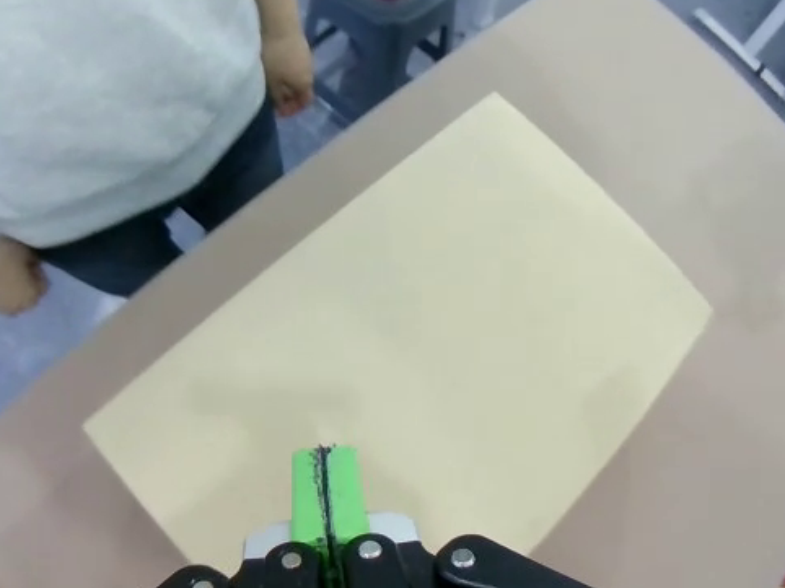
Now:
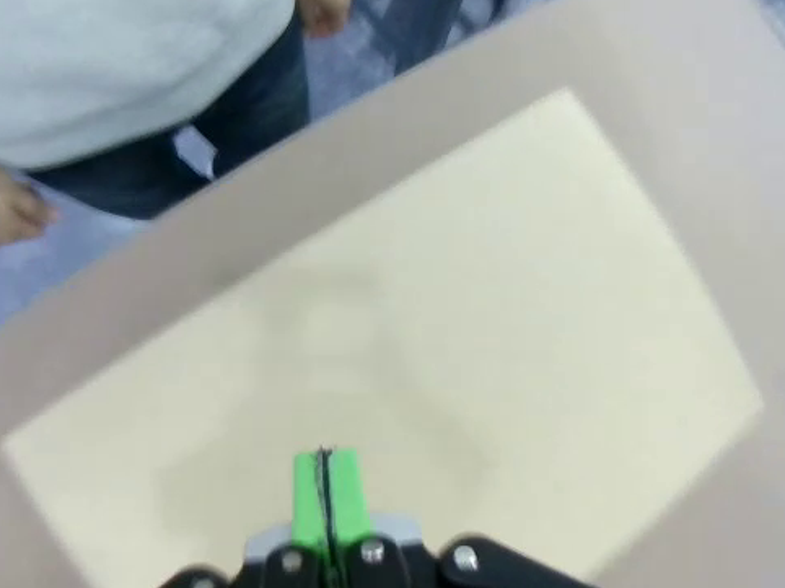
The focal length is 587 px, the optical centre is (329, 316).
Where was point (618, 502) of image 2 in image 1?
[606, 401]
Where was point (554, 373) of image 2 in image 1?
[527, 303]
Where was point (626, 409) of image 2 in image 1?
[593, 324]
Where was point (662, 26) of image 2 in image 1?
[574, 41]
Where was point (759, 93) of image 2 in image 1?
[671, 79]
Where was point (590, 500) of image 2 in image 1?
[582, 402]
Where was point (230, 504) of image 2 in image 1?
[286, 444]
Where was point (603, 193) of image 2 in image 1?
[537, 164]
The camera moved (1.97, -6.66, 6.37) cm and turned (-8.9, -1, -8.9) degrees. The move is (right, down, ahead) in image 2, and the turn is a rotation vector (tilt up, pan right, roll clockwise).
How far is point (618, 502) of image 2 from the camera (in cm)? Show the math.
Match in image 1: (606, 401)
Lens distortion: too large to triangulate
Depth ≈ 25.9 cm
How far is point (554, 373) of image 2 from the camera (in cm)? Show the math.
Match in image 1: (527, 303)
Lens distortion: too large to triangulate
Depth ≈ 26.3 cm
